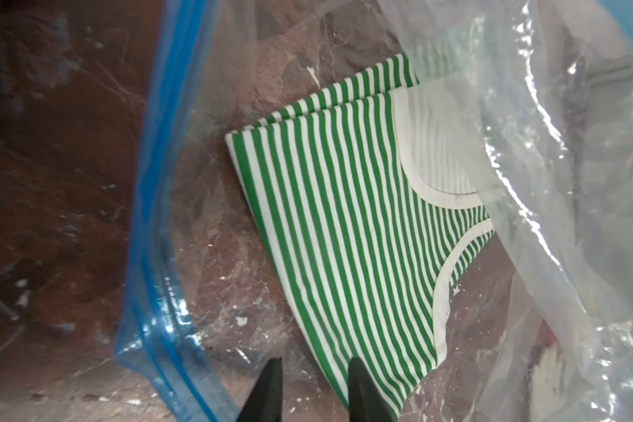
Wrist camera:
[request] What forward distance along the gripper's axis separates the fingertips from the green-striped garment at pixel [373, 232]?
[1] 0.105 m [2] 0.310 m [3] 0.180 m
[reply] 1
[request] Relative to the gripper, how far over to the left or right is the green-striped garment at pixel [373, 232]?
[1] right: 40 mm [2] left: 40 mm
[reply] 1
